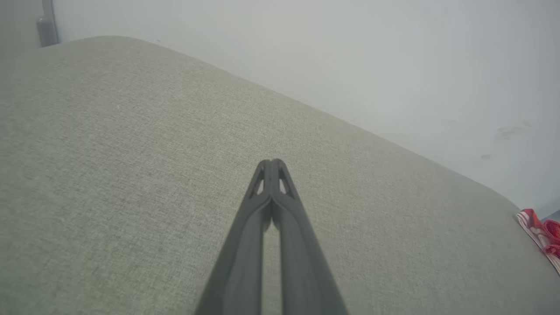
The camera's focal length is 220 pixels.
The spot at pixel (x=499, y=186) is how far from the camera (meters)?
0.775

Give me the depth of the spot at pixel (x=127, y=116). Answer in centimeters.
24.0

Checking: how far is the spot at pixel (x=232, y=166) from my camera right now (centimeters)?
24.1

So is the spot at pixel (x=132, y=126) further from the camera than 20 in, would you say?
No

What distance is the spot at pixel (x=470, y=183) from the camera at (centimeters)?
47.6

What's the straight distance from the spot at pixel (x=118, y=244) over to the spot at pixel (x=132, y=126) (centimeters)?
13.1

